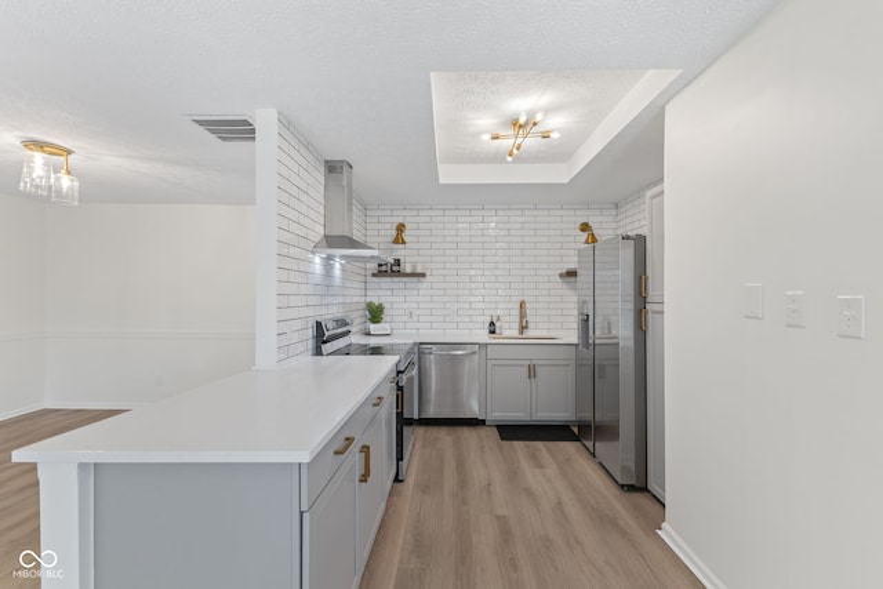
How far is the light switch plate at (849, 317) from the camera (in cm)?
136.0
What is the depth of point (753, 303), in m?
1.818
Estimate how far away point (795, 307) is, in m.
1.597
